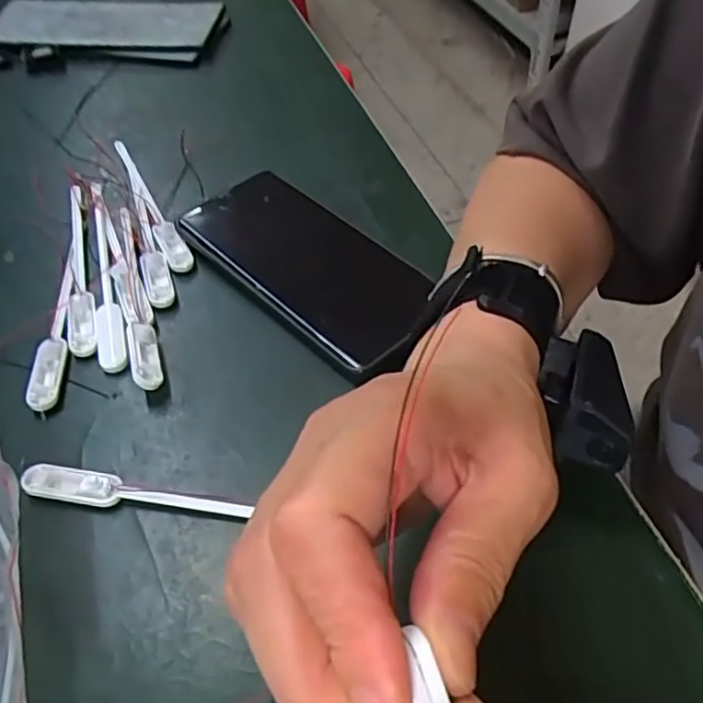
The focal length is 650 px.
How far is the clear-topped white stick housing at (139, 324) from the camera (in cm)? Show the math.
Opposite edges: (120, 210), (152, 391)
Physical size across the line of sight ~ 10.1 cm
Size in the image = sqrt((152 - 120)**2 + (391 - 210)**2) = 184 px
Depth = focal length * physical size / size in the image = 650 * 10.1 / 184 = 35.7 cm
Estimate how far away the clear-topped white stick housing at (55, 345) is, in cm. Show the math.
Opposite edges: (81, 190), (33, 411)
Physical size across the line of sight ~ 12.9 cm
Size in the image = sqrt((81 - 33)**2 + (411 - 190)**2) = 226 px
Depth = focal length * physical size / size in the image = 650 * 12.9 / 226 = 37.1 cm
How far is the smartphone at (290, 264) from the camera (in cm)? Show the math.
Opposite edges: (203, 202), (399, 368)
Physical size across the line of sight ~ 14.5 cm
Size in the image = sqrt((399 - 203)**2 + (368 - 202)**2) = 257 px
Depth = focal length * physical size / size in the image = 650 * 14.5 / 257 = 36.7 cm
